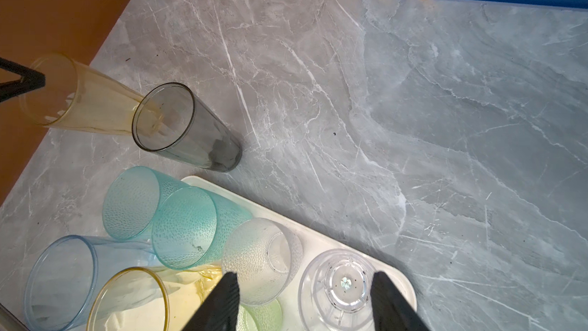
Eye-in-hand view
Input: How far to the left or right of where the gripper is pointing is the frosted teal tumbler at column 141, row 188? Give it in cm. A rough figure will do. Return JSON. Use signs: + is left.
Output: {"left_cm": 19}
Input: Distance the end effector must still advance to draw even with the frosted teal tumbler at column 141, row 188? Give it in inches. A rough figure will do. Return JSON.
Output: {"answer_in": 7}
